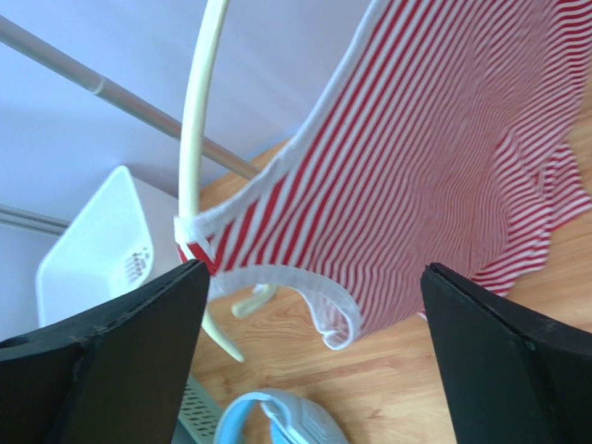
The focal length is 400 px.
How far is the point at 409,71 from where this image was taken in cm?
22.0

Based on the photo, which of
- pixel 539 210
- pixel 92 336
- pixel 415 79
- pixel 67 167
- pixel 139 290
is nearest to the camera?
pixel 92 336

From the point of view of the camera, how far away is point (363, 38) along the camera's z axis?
0.193 meters

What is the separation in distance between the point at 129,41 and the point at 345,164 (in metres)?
0.478

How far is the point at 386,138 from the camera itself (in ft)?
0.760

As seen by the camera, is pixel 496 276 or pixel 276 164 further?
pixel 496 276

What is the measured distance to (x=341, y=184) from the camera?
0.720 feet

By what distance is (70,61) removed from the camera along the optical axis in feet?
1.239

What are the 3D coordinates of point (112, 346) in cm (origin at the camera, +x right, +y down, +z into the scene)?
(-3.8, 2.6, 8.4)

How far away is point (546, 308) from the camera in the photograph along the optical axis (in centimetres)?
45.0

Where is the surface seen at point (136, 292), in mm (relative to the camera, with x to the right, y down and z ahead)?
(-43, 19, 109)

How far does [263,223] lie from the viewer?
19.4 centimetres

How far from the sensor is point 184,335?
0.419 ft

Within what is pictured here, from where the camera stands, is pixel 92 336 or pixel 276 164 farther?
pixel 276 164

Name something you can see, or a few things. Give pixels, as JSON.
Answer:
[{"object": "hanger", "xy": [193, 139]}]

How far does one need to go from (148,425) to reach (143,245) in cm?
88.8

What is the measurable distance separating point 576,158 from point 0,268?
1.046 m

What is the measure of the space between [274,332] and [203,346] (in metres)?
0.175
